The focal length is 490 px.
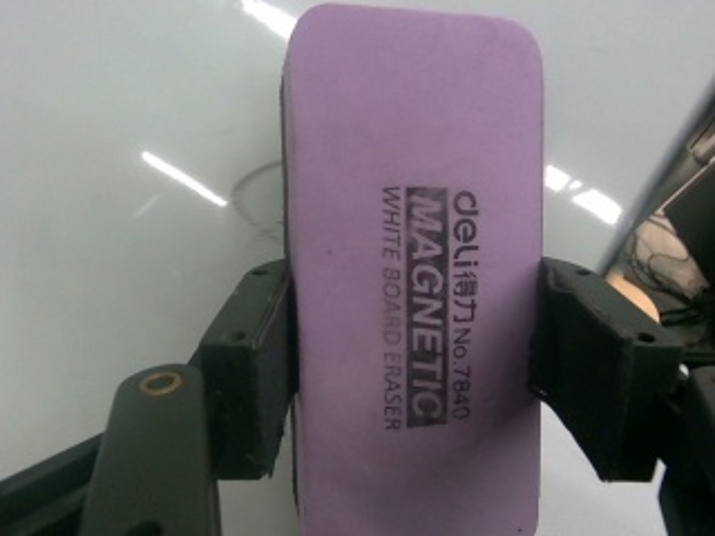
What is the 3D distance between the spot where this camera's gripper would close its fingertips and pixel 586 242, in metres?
0.048

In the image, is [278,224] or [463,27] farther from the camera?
[278,224]

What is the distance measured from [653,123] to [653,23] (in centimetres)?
2.4

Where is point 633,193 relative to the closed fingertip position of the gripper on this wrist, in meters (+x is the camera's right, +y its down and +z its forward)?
(0.056, -0.027, 0.006)

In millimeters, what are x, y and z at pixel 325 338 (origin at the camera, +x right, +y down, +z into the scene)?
(-6, 13, 88)

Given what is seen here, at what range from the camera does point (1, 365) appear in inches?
5.24

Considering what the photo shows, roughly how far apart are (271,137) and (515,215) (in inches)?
2.60

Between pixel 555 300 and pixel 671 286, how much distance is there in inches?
79.46

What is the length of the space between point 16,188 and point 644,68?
0.164 m

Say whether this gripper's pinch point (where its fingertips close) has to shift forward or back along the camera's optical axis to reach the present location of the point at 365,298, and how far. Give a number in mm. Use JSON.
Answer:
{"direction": "back", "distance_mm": 24}

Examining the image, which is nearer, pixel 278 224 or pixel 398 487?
pixel 398 487

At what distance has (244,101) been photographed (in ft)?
0.407

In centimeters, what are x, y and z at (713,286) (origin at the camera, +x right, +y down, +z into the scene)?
(117.9, 6.3, 155.8)

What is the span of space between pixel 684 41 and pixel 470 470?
0.112m

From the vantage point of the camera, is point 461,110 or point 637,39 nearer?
point 461,110

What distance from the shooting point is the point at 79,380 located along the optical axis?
13.1cm

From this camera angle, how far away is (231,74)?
0.408 ft

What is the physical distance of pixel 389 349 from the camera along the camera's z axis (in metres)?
0.089

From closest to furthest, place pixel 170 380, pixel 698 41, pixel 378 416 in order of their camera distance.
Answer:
pixel 170 380
pixel 378 416
pixel 698 41

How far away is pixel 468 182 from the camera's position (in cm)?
8.8

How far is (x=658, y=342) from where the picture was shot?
6.8cm

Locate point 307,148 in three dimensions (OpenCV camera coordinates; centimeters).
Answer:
(-0.9, -2.1, 8.5)

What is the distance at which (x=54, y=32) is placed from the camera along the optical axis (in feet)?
0.420

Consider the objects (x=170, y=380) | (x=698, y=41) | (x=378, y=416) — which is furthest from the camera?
(x=698, y=41)

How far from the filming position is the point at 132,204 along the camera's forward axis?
12.8 cm

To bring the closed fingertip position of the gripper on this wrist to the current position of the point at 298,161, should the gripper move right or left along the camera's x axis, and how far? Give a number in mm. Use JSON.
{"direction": "left", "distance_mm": 23}
